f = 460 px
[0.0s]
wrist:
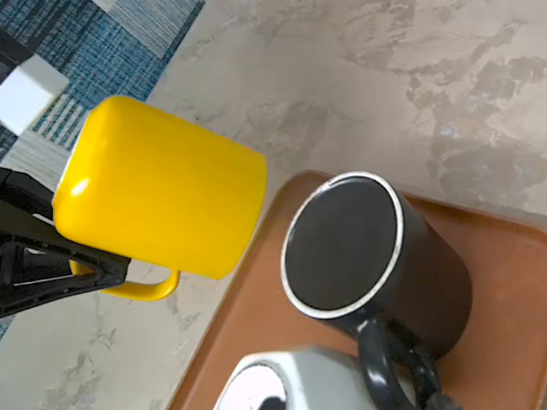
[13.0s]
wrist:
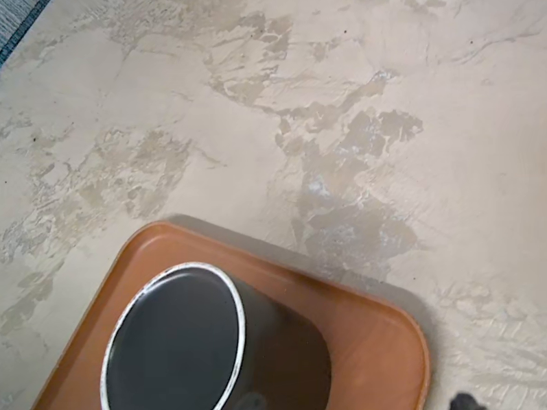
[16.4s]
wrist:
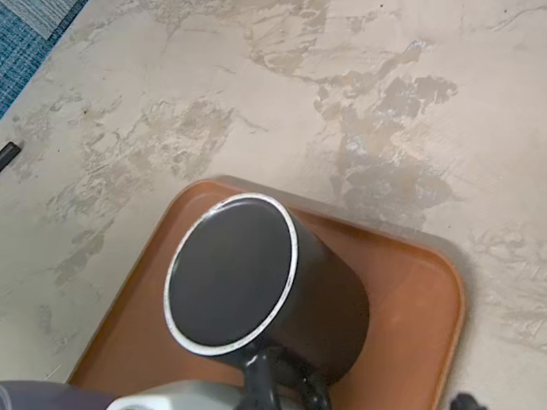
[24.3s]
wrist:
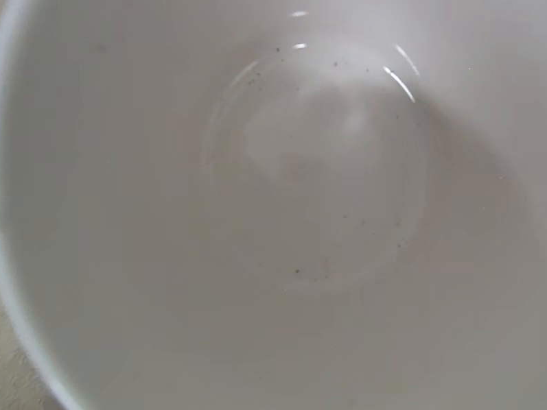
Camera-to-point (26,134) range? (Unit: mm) approximately 62mm
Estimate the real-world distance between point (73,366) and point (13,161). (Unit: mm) approximately 24mm
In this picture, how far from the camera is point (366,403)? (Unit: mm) approximately 74mm
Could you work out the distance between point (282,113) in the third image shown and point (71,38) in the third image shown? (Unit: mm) approximately 457mm
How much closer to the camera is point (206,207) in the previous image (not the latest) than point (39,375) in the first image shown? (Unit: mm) 195mm
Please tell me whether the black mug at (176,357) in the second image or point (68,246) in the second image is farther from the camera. point (68,246) in the second image
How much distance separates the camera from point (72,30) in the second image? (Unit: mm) approximately 663mm
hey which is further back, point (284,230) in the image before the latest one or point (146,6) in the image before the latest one point (146,6) in the image before the latest one
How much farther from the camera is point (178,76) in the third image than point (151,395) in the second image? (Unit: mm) 309mm
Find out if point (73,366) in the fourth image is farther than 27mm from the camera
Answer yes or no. yes
